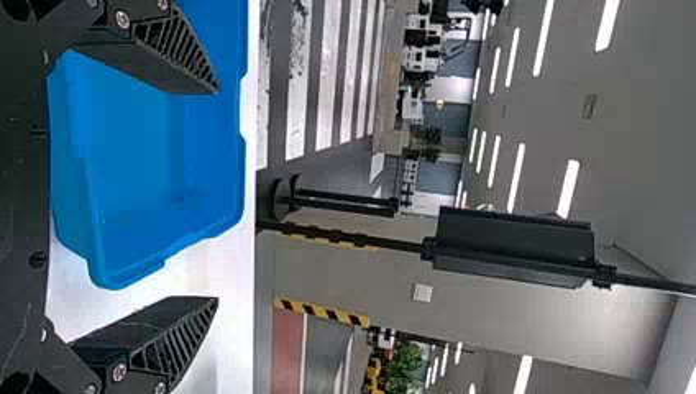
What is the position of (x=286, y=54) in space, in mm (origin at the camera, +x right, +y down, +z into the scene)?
(-443, -1009, 2537)

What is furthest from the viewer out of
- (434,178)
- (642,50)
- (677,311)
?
(434,178)

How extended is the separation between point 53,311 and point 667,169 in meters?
3.305

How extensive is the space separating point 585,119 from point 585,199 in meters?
0.944

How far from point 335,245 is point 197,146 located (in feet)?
7.322

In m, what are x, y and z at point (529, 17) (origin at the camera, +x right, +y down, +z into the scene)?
(3.490, -3.448, 6.791)

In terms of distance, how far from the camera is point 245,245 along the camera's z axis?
0.685 meters

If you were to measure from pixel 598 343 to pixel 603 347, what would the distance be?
38 millimetres

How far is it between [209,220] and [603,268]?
1734mm

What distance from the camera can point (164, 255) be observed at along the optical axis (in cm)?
36.8

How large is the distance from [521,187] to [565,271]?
4.575m

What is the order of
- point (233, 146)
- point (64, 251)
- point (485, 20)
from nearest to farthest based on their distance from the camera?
1. point (64, 251)
2. point (233, 146)
3. point (485, 20)

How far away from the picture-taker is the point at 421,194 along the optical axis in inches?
471.84

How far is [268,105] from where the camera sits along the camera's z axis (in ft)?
7.818

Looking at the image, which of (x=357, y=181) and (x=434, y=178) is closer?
(x=357, y=181)

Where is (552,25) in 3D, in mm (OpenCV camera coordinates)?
(3160, -2644, 5454)

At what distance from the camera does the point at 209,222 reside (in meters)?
0.451

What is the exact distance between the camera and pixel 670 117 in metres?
2.519

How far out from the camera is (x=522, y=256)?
1.663 metres

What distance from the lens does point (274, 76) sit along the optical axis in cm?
241.1

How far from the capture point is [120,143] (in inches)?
14.80

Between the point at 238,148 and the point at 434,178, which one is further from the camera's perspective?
the point at 434,178

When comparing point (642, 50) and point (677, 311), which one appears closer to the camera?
point (677, 311)
